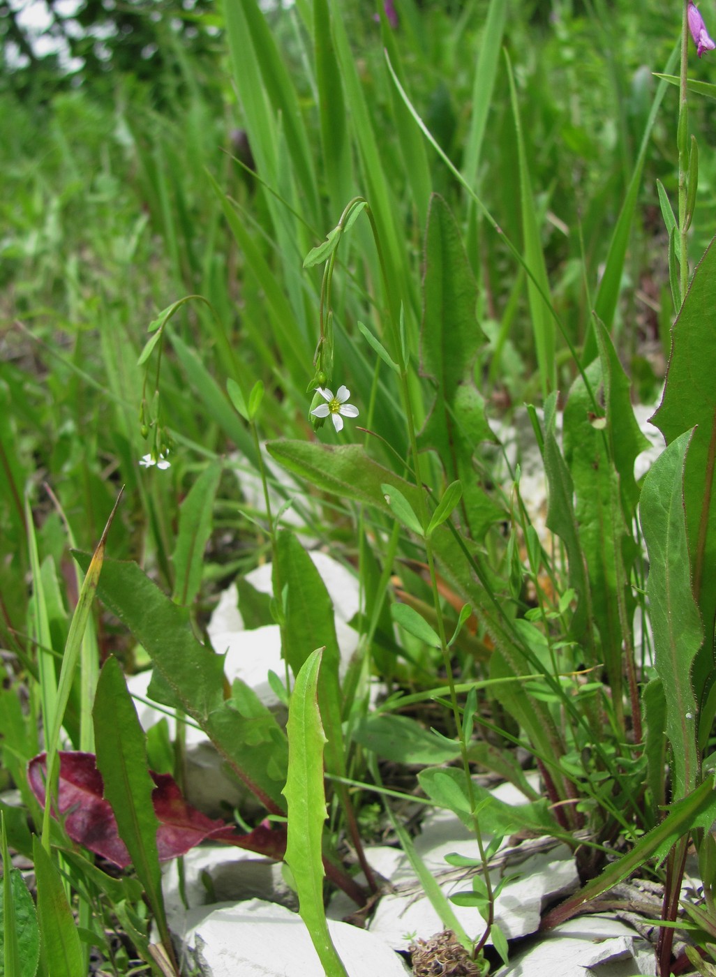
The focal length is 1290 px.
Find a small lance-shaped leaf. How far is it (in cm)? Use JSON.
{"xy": [671, 603], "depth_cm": 16.8}
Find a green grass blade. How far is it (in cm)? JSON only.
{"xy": [534, 260], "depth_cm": 23.7}
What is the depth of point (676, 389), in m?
0.179
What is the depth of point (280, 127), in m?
0.252
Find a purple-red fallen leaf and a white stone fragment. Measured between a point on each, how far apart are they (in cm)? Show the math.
Purple-red fallen leaf: at (166, 804), depth ≈ 20.7 cm
White stone fragment: at (221, 882), depth ≈ 21.2 cm
Difference in the image plane ≈ 1.6 cm
Depth difference = 21.2 - 20.7 = 0.5 cm
Distance = sqrt(difference in the image plane^2 + depth difference^2) = sqrt(1.6^2 + 0.5^2) = 1.7 cm
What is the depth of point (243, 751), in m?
0.200
